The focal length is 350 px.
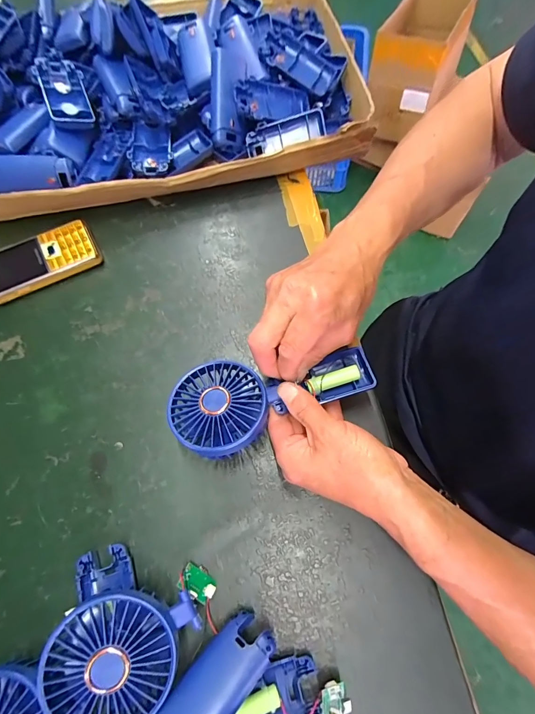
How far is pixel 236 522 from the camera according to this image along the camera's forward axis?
300 mm

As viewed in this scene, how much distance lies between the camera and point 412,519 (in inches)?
8.87

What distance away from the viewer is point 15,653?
26.0cm

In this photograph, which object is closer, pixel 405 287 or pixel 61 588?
pixel 61 588

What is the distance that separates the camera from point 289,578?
27.9 centimetres

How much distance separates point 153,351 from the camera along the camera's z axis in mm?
370

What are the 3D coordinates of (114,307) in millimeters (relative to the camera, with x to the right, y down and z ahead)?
(-170, -51, 394)

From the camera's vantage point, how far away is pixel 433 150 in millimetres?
339

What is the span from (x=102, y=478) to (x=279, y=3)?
686 millimetres

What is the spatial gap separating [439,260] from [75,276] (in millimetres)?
463

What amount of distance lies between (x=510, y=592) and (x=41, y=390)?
43.9 centimetres

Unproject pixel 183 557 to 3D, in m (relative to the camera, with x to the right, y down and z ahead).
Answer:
(-0.075, 0.179, 0.289)

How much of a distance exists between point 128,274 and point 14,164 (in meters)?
0.173

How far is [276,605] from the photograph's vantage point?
0.894 feet

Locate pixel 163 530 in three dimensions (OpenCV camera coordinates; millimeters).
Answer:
(-95, 160, 300)

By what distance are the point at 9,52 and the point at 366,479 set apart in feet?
2.148

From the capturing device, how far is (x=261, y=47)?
465 millimetres

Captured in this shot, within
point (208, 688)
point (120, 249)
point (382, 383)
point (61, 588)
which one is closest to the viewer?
point (208, 688)

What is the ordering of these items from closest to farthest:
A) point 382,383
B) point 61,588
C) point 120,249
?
point 61,588
point 120,249
point 382,383

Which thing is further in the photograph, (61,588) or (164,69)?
(164,69)

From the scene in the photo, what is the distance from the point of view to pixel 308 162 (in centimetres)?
45.5

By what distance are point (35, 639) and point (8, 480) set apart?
0.140 meters

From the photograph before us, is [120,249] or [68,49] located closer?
[120,249]
